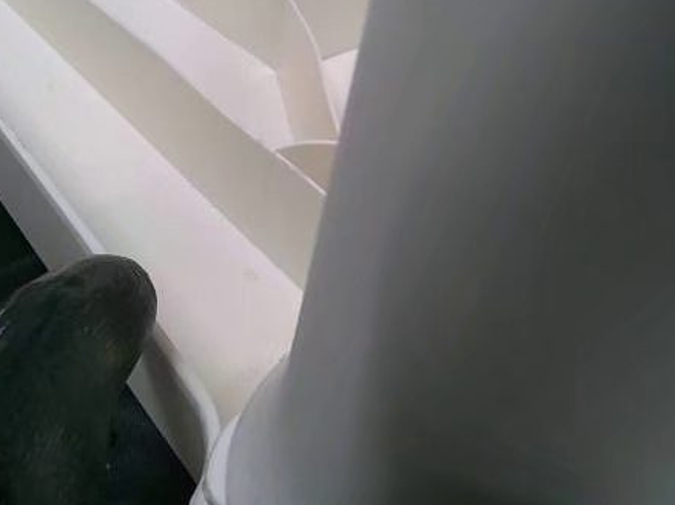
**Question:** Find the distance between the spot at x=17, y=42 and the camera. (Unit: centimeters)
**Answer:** 18.1cm.

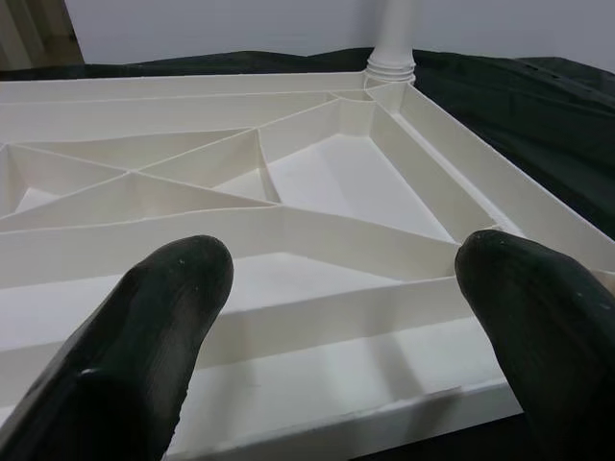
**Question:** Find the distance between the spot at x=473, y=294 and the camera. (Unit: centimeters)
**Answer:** 9.4cm.

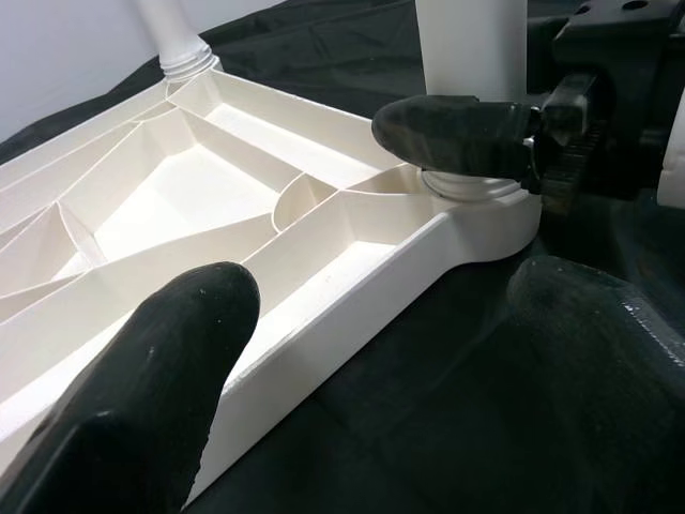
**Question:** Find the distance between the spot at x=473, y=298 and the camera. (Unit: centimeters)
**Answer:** 18.2cm.

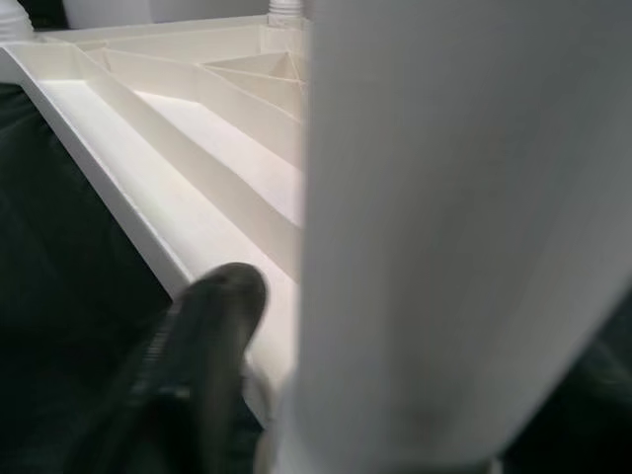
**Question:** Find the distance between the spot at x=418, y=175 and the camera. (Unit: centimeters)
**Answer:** 6.1cm.

